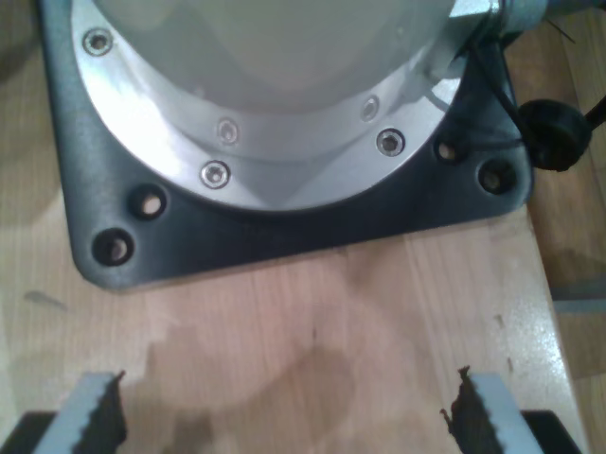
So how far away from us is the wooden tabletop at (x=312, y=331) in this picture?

About 0.18 m

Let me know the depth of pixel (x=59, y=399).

About 0.17 m

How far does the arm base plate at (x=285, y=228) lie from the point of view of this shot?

About 0.18 m

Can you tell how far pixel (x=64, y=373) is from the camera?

About 0.18 m

